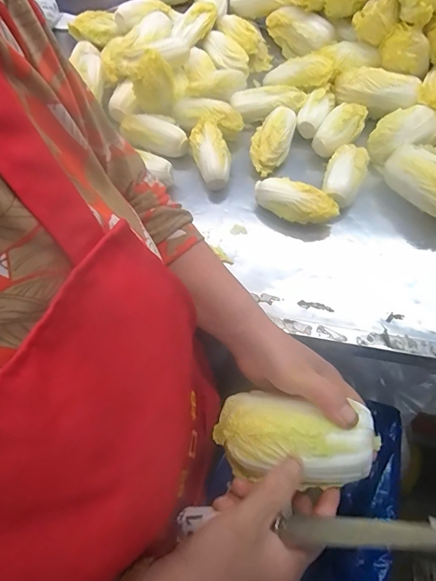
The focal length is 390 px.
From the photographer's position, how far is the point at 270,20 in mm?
732

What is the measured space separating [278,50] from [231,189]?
0.37 meters

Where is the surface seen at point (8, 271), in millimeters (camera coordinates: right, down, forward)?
(-92, -9, 179)

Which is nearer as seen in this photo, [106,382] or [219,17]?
[106,382]

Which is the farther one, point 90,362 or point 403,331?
point 403,331

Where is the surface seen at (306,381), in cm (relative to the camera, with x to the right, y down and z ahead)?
(7.2, 7.5, 32.1)

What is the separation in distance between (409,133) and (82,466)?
0.60m

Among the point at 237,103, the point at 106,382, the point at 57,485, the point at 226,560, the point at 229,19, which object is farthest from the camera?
the point at 229,19

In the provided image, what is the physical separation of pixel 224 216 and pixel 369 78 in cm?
32.6

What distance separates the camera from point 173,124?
61.0 cm

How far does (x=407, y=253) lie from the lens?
54.3 centimetres

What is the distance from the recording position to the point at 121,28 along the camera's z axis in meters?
0.70

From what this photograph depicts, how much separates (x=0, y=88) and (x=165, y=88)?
1.592 ft

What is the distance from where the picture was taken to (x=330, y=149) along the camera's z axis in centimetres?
59.1

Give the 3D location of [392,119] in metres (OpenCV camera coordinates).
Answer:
(0.269, -0.262, 0.589)

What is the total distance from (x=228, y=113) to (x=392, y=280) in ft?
1.15

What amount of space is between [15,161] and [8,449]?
122 mm

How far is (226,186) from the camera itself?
596 mm

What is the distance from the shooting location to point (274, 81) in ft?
2.12

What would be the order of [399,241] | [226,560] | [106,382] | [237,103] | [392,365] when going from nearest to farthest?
[106,382]
[226,560]
[399,241]
[237,103]
[392,365]

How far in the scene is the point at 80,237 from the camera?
0.658 feet

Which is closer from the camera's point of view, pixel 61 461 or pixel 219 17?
pixel 61 461

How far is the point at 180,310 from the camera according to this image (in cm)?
26.4
